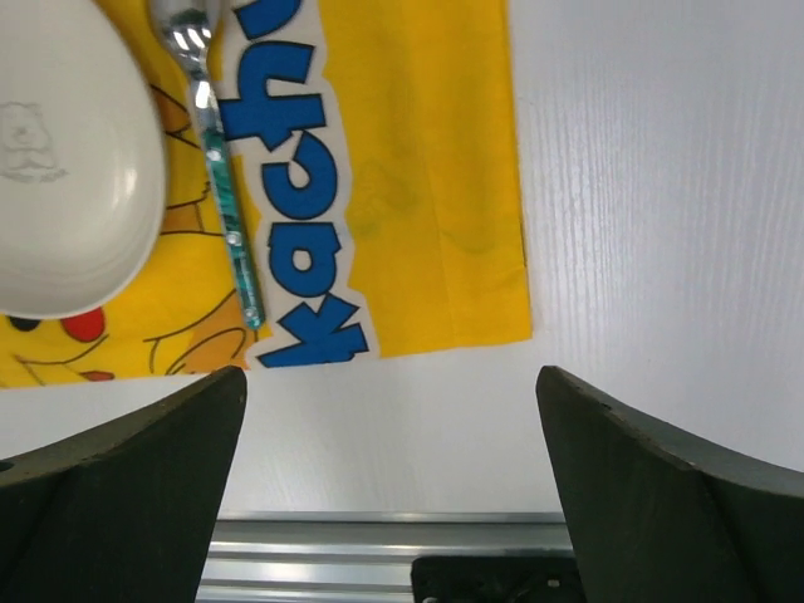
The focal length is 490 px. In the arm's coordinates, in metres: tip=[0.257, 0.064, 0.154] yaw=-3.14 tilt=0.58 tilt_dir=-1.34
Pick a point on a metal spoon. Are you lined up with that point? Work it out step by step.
Metal spoon: pixel (185, 24)
Where the gripper would land: (429, 266)
Offset right in the picture ≈ -0.128 m
Offset up in the picture ≈ 0.124 m
Picture right, in the arm's axes = (cos(yaw), sin(yaw)) = (cos(-3.14), sin(-3.14)) = (-1.000, -0.002)
Picture up, in the arm's axes = (-sin(yaw), cos(yaw)) = (0.002, -1.000)
Move = offset right × picture right + offset up × picture up = -0.128 × (-1.000, -0.002) + 0.124 × (0.002, -1.000) = (0.128, -0.124) m
Goal = tip + move = (0.257, 0.064) + (0.128, -0.124) = (0.385, -0.060) m
Length of the move = √(0.128² + (-0.124)²) = 0.178 m
Lined up (within 0.02 m)? 0.178 ≥ 0.02, so no
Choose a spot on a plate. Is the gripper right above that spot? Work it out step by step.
Plate: pixel (82, 145)
Where the gripper would land: (429, 266)
Offset right in the picture ≈ -0.204 m
Offset up in the picture ≈ 0.064 m
Picture right, in the arm's axes = (cos(yaw), sin(yaw)) = (cos(-3.14), sin(-3.14)) = (-1.000, -0.002)
Picture up, in the arm's axes = (-sin(yaw), cos(yaw)) = (0.002, -1.000)
Move = offset right × picture right + offset up × picture up = -0.204 × (-1.000, -0.002) + 0.064 × (0.002, -1.000) = (0.204, -0.064) m
Goal = tip + move = (0.257, 0.064) + (0.204, -0.064) = (0.461, 0.000) m
Length of the move = √(0.204² + (-0.064)²) = 0.214 m
Lined up (within 0.02 m)? 0.214 ≥ 0.02, so no
